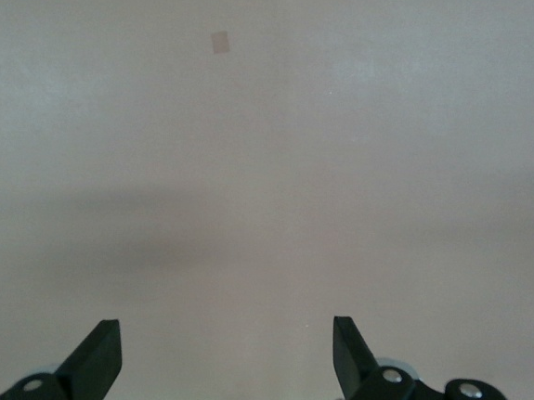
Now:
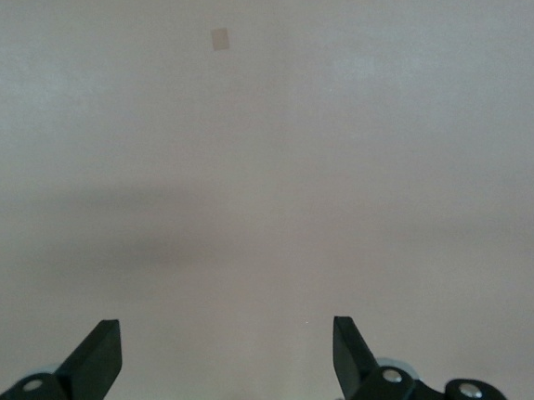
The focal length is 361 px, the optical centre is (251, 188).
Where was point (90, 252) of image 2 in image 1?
[89, 255]
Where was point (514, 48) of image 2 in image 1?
[513, 52]
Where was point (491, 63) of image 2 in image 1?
[491, 66]
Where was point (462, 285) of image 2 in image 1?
[462, 288]
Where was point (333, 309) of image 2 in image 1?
[333, 309]
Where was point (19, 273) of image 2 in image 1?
[17, 276]
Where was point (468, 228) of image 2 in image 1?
[468, 232]
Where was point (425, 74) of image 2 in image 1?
[425, 77]
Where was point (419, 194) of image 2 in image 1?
[419, 197]
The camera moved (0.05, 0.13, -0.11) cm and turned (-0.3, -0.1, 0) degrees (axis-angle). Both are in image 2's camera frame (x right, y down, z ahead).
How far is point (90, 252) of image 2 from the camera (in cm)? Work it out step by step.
In image 1: (89, 255)
Lens distortion: small
Without the rotation = (89, 255) rotated by (0.3, 0.1, 0) degrees = (90, 253)
Shift in y = 253 - 252 = 1 px, too small to triangulate
Depth by eye ≈ 58.9 cm
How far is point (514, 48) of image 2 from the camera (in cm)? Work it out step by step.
In image 1: (513, 52)
Lens distortion: small
Without the rotation = (513, 52) rotated by (0.3, 0.1, 0) degrees = (514, 50)
Shift in y = 50 - 48 = 2 px, too small to triangulate
Depth by eye ≈ 51.9 cm
